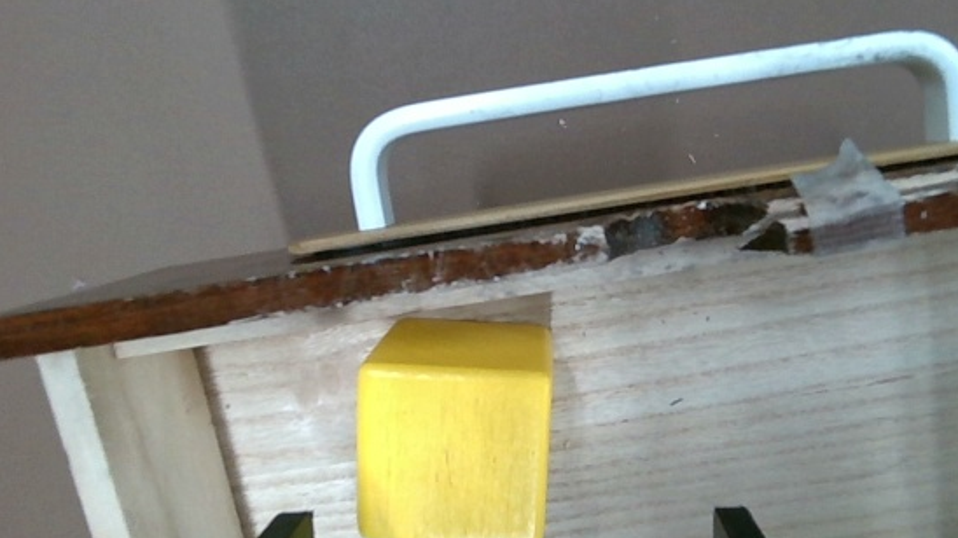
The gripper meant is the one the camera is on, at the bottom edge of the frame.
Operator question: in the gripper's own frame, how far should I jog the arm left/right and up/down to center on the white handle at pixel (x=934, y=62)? right by 10.7 centimetres and up by 11.3 centimetres
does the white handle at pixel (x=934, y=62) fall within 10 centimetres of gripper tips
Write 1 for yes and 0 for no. 0
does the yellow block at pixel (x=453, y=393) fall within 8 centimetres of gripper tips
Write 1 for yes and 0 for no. 1
